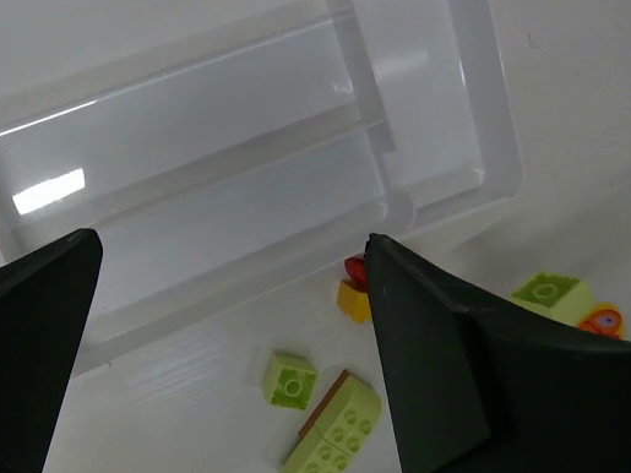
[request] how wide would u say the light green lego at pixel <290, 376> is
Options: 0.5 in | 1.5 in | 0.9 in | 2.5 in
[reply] 1.5 in
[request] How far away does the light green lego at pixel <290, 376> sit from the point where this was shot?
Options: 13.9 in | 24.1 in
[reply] 13.9 in
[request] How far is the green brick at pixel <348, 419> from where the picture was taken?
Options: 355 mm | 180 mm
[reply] 355 mm
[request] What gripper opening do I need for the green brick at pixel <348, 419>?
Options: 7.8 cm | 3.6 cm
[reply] 3.6 cm
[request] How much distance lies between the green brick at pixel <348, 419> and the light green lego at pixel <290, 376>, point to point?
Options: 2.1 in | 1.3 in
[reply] 2.1 in
